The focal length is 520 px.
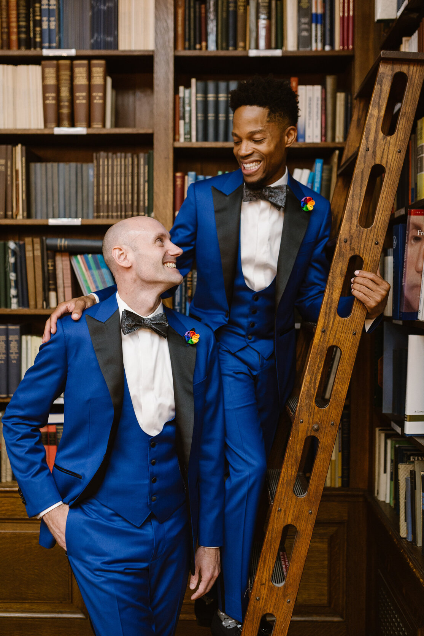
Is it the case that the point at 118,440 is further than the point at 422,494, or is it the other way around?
the point at 422,494

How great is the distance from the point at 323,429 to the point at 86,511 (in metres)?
0.67

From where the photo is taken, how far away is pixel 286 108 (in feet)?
5.41

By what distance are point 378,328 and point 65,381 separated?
133 centimetres

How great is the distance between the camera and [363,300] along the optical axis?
1407mm

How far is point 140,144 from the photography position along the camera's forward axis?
2.56 meters

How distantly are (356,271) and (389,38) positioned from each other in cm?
98

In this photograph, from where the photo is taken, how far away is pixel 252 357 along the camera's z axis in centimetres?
168

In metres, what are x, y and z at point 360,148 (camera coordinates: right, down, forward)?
(0.40, -0.46, 1.40)

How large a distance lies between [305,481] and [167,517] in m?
0.44

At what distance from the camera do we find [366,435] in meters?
2.31

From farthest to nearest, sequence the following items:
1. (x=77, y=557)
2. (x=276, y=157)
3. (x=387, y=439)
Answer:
(x=387, y=439) → (x=276, y=157) → (x=77, y=557)

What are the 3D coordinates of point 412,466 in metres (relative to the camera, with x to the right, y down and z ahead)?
(0.70, 0.52, 1.81)

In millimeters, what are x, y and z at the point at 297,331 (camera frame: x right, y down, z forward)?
(381, 58, 2300)

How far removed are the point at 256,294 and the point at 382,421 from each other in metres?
0.96

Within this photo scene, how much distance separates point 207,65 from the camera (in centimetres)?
242

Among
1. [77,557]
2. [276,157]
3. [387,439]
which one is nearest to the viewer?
[77,557]

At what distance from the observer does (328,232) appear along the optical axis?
178 cm

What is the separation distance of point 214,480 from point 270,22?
1954 mm

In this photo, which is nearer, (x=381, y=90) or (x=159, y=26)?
(x=381, y=90)

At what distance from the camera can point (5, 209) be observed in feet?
7.73

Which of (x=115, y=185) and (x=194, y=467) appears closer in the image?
(x=194, y=467)

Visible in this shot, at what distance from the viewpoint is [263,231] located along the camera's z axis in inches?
67.6
